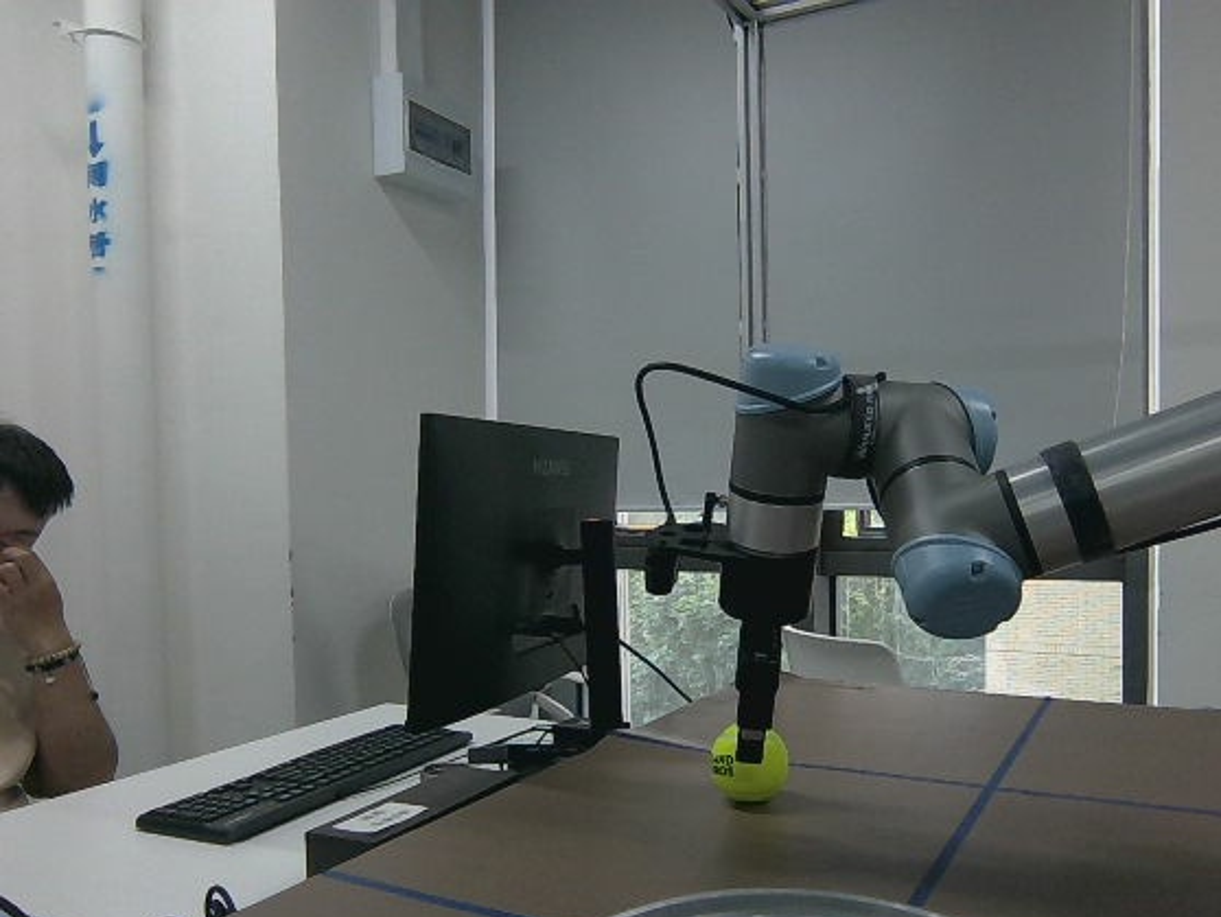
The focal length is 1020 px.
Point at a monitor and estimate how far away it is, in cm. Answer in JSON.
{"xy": [517, 502], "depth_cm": 115.9}
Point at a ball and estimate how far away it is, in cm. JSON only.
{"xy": [751, 782], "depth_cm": 85.9}
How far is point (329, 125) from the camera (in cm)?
237.3
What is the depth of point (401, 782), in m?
1.27
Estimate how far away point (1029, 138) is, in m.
2.37
